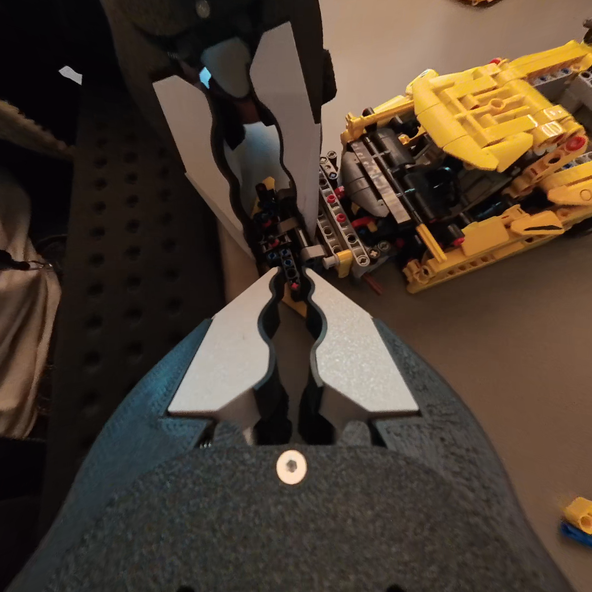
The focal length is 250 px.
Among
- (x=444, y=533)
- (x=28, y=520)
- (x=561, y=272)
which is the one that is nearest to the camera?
(x=444, y=533)

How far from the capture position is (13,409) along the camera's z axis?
183 millimetres

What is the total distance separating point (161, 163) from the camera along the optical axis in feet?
0.618

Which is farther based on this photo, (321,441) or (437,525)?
(321,441)

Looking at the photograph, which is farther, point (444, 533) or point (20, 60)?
point (20, 60)

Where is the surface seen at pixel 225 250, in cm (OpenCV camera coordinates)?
(-5.3, -3.4, 18.5)

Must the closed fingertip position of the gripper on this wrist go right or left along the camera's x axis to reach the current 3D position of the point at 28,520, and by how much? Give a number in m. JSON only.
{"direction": "left", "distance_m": 0.131}

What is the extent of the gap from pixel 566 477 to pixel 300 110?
234mm

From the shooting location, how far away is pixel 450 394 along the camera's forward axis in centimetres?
6.7

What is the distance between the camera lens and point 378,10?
27.6 cm

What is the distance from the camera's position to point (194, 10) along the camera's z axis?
0.108 metres

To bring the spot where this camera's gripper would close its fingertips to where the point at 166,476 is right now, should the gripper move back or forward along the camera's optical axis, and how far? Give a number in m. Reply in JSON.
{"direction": "back", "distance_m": 0.104}

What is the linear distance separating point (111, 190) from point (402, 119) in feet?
0.681

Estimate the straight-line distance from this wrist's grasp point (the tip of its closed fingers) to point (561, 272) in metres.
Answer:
0.179

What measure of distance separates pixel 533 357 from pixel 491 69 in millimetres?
164

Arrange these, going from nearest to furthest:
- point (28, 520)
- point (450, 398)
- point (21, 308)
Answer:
1. point (450, 398)
2. point (28, 520)
3. point (21, 308)

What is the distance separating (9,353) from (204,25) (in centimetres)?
25.4

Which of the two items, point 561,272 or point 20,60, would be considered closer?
point 561,272

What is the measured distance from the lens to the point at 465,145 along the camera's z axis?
0.117 metres

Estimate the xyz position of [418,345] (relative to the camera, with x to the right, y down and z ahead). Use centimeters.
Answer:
(7.7, 3.1, 15.5)

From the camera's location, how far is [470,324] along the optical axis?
0.519ft

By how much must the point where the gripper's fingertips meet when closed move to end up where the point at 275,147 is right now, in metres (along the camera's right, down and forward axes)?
(-0.017, -0.114, 0.063)

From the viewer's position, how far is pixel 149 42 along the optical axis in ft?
0.378

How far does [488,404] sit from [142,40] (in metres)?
0.257

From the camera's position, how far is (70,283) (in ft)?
0.518

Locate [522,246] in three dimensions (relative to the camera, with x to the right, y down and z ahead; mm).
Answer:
(136, -29, 149)
